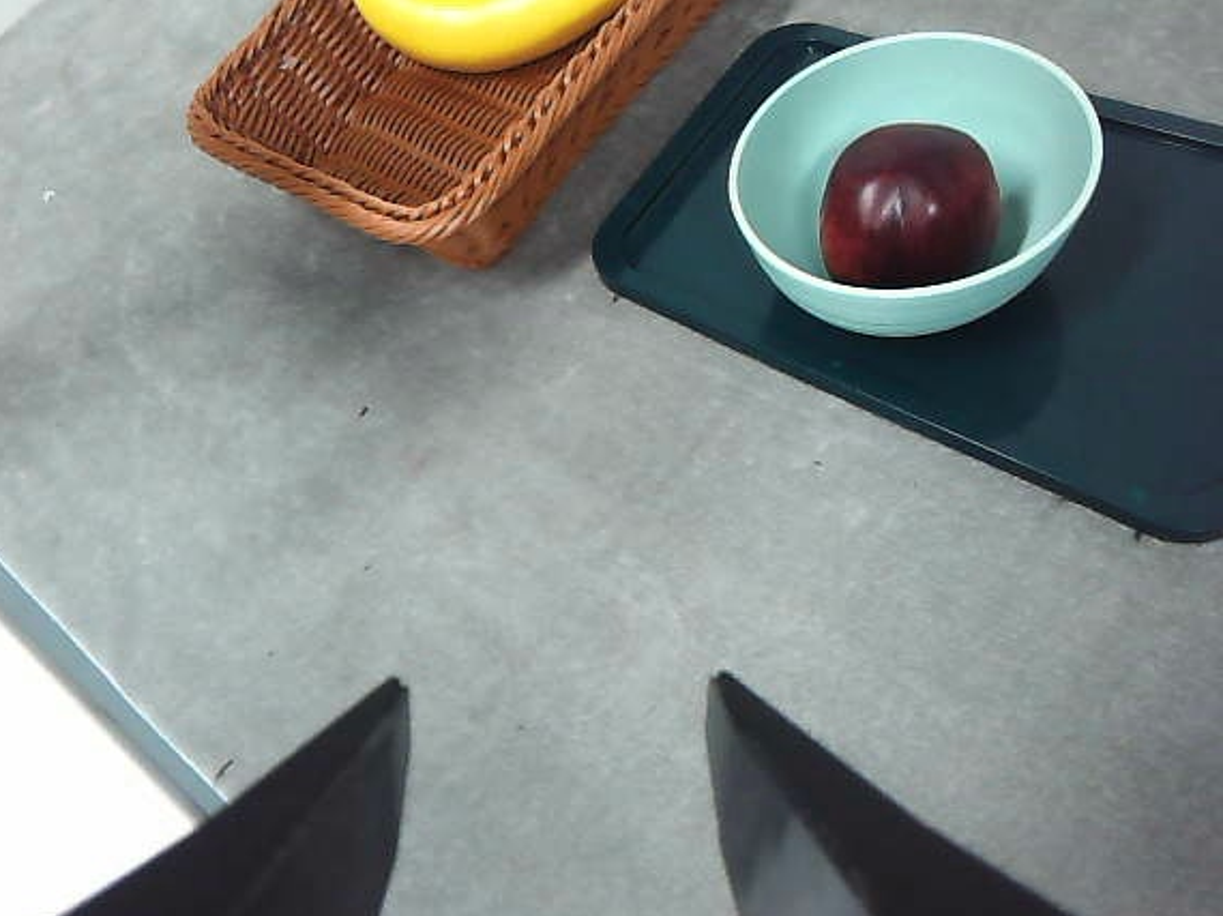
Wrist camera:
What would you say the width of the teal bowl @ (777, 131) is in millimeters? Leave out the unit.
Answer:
120
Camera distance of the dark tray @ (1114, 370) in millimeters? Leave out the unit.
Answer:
336
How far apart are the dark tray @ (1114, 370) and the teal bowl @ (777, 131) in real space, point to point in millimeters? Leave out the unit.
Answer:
148
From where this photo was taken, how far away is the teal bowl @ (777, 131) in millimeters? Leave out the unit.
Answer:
371
